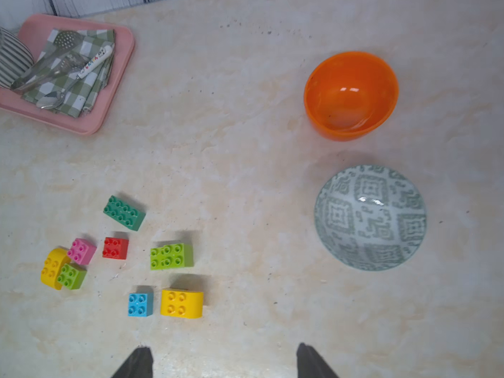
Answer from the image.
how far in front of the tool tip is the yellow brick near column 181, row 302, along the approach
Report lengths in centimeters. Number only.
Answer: 17.9
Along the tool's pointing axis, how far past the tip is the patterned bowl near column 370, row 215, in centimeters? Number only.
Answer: 21.3
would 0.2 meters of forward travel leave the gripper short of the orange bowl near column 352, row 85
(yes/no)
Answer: yes
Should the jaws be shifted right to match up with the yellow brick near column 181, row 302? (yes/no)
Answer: no
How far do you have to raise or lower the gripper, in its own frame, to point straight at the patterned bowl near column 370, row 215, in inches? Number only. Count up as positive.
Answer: -1.9
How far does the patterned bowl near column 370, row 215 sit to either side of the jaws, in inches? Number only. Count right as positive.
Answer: +7.2
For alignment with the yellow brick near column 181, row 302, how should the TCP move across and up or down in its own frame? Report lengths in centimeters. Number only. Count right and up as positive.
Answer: (-6.2, -15.6)
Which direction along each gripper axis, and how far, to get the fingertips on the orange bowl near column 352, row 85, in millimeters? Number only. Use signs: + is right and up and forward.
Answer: (+169, +90, +303)
